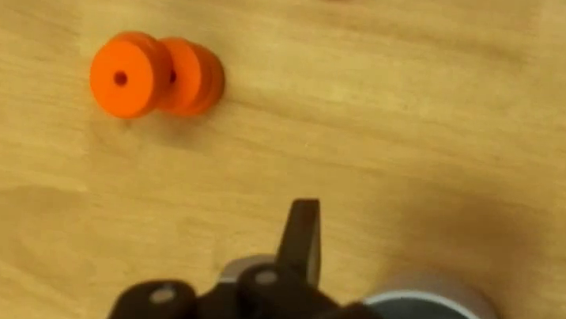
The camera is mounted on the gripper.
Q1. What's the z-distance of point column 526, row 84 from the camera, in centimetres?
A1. 26.0

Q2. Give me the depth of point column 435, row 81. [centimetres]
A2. 27.5

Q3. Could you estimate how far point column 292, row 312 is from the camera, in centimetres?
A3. 10.4

